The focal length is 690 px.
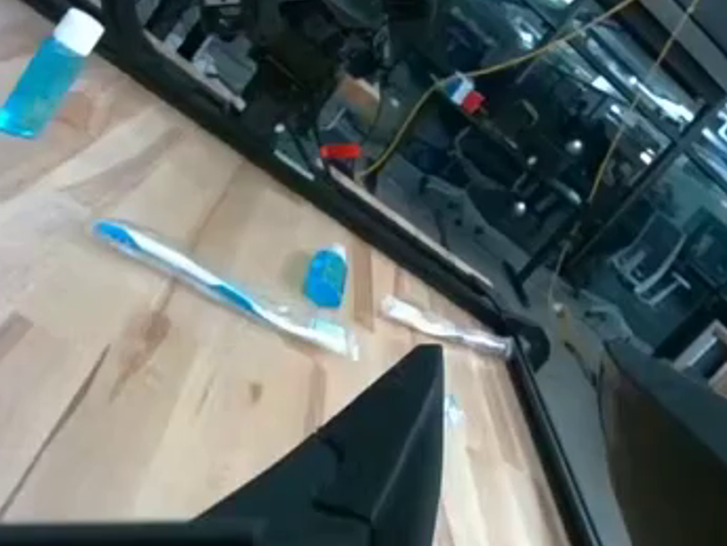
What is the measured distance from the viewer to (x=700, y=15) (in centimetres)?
437.5

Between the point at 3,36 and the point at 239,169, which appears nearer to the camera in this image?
the point at 3,36

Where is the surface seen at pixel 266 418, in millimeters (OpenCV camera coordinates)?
(-54, 84, 410)

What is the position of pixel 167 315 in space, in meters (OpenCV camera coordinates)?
(-0.115, 0.025, 0.432)

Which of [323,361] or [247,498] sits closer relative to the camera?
[247,498]

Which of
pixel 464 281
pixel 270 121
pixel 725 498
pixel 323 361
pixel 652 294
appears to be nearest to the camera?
pixel 725 498

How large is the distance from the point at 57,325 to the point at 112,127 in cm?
27.7

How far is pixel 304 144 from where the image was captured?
77.1 cm

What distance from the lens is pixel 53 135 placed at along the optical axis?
519mm

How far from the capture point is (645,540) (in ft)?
0.273

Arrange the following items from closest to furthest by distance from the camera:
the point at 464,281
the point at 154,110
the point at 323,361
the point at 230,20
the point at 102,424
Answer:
the point at 102,424 < the point at 323,361 < the point at 230,20 < the point at 154,110 < the point at 464,281

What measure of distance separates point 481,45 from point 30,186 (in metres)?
4.554

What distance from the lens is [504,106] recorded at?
4.710 m

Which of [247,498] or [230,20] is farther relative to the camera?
[230,20]

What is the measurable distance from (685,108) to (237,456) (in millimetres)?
4911

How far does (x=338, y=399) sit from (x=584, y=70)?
15.164 ft

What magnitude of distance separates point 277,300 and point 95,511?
0.255 m

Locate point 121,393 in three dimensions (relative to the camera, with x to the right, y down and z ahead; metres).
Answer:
(-0.116, 0.058, 0.357)

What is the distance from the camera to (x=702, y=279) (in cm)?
476.2

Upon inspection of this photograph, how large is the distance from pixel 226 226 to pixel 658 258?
4.777m

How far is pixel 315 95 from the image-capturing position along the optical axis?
0.722m

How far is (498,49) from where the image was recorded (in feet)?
15.141

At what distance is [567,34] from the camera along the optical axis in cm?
452.7
